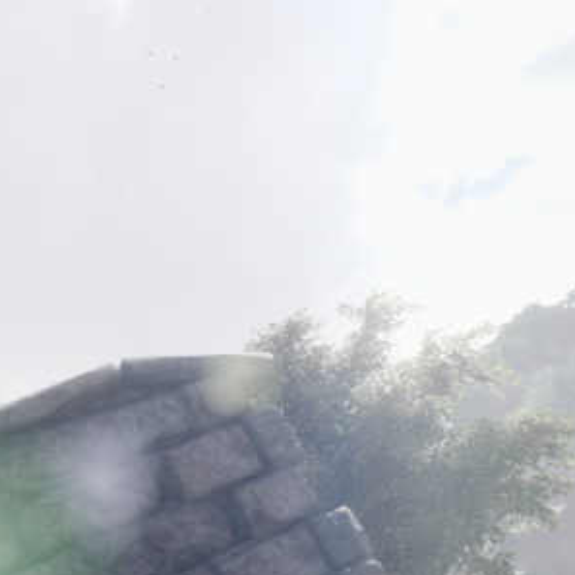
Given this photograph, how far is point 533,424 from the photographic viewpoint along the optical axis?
11255mm

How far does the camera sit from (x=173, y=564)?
3662 millimetres

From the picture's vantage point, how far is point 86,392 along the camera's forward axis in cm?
419

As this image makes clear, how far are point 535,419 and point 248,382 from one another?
8020 millimetres

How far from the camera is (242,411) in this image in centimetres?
456

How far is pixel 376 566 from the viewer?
4.15m

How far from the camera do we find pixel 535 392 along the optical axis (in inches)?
2675

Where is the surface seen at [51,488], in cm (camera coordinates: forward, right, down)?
(369, -154, 131)

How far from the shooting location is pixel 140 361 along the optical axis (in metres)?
4.48

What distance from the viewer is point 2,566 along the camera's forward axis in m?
3.27

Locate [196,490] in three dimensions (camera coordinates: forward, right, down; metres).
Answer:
(3.99, -0.62, 1.39)

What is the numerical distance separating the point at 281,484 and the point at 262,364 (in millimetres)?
1031

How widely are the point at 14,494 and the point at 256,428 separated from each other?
1.79 meters

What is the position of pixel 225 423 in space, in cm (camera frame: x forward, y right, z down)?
(446, -47, 102)

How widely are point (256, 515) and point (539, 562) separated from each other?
55.4 metres

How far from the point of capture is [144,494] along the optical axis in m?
3.89
